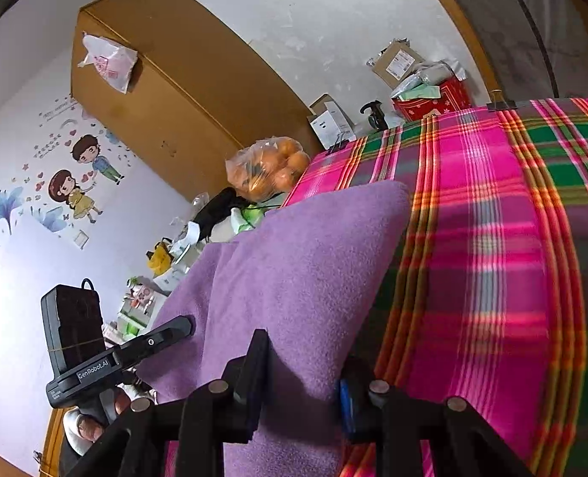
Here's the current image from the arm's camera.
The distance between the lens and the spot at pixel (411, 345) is 163 mm.
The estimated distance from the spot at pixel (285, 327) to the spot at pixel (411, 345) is 116 mm.
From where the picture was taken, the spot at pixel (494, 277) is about 148 mm away.
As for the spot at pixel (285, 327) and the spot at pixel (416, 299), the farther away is the spot at pixel (416, 299).
